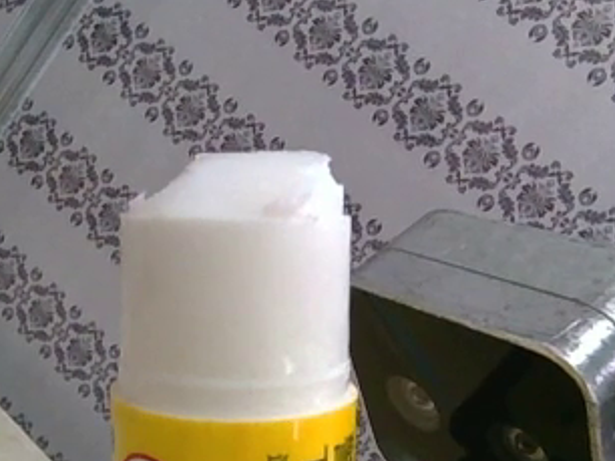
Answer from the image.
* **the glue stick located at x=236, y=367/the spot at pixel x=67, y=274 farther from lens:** The spot at pixel x=67, y=274
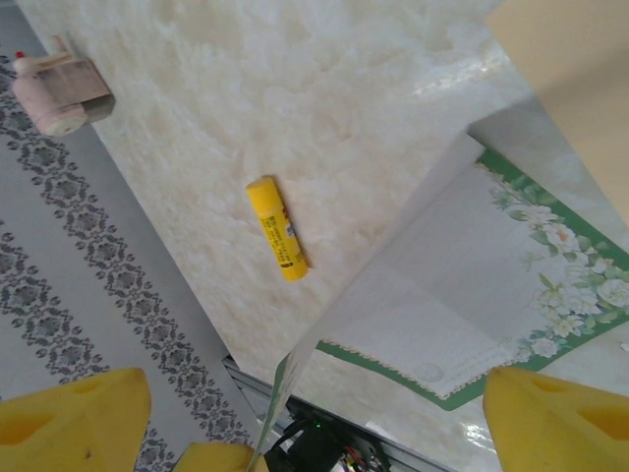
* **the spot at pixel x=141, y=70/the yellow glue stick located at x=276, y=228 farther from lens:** The spot at pixel x=141, y=70
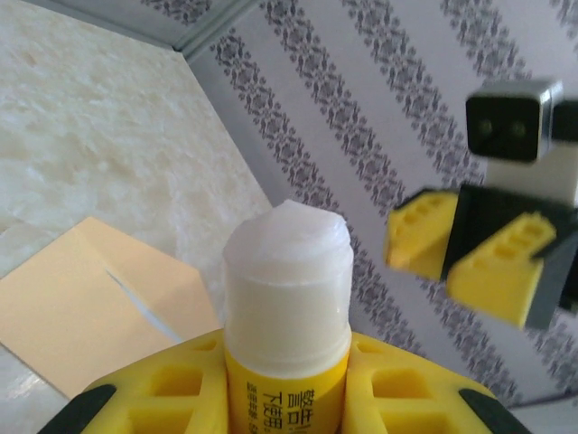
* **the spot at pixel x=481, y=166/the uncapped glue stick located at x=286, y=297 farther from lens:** The spot at pixel x=481, y=166
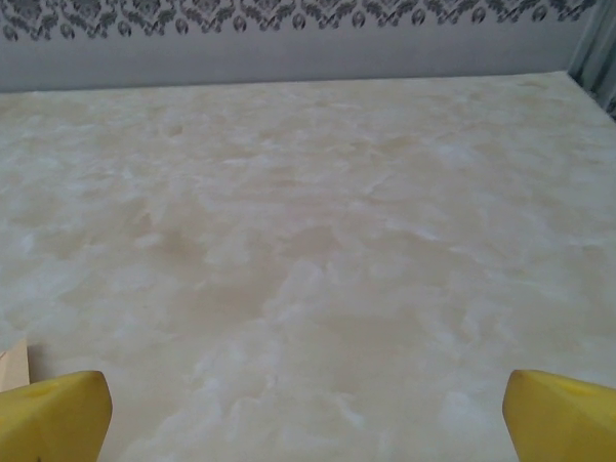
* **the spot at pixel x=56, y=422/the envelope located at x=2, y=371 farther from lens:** The envelope located at x=2, y=371
